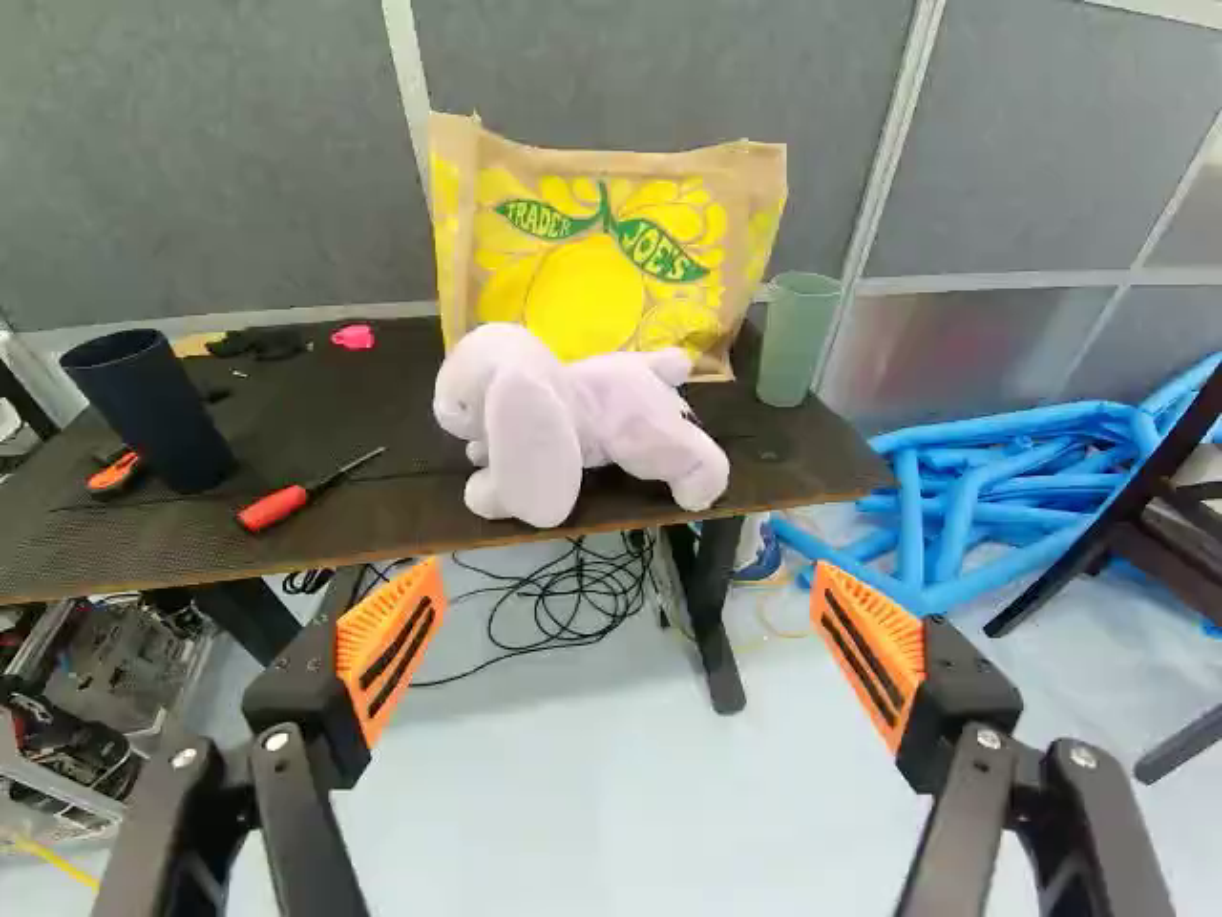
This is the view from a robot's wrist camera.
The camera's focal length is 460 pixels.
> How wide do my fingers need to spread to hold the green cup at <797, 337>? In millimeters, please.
78 mm.
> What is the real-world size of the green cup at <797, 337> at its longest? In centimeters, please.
18.0 cm.
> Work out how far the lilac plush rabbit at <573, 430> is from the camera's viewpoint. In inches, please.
17.1 in.
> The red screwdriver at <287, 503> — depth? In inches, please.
19.5 in.
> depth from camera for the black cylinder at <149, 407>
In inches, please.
18.0 in.
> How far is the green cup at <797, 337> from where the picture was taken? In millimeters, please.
600 mm.
